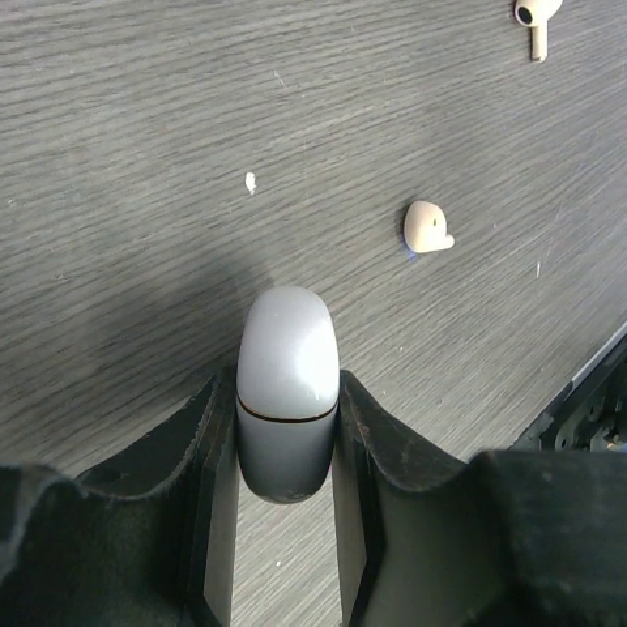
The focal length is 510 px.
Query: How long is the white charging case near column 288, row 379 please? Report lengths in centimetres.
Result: About 5.1 cm.
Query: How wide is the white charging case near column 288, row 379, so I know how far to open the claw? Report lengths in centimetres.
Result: About 2.2 cm.
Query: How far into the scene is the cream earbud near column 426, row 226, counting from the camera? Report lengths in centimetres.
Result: About 18.1 cm.
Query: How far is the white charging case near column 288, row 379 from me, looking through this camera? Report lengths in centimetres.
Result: About 10.7 cm.
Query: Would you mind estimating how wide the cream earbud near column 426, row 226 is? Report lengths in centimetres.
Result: About 1.6 cm.
